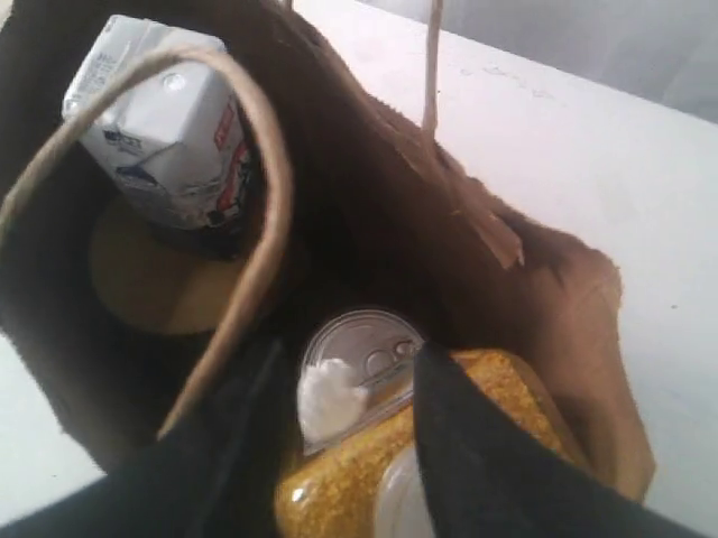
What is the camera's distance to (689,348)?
41.4cm

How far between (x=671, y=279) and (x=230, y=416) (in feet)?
1.449

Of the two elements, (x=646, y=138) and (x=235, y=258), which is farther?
(x=646, y=138)

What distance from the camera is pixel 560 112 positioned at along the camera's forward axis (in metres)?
0.510

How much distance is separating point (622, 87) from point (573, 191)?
0.209 m

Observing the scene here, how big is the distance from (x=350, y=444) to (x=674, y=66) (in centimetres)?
58.8

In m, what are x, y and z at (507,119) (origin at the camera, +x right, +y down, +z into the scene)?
(0.137, -0.114, 0.508)

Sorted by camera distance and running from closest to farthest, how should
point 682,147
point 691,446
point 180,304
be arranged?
point 180,304
point 691,446
point 682,147

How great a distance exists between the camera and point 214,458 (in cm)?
7.4

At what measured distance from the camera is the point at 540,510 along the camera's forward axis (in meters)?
0.062

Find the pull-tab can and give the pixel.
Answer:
(376, 337)

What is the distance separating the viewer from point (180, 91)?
178 mm

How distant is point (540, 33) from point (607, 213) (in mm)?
238

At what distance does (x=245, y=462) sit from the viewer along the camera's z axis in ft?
0.241

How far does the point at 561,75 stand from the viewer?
0.529 metres

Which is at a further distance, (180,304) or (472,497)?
(180,304)

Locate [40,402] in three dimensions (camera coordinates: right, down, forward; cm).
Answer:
(-22.6, 11.4, 39.9)

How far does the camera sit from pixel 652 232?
456 mm
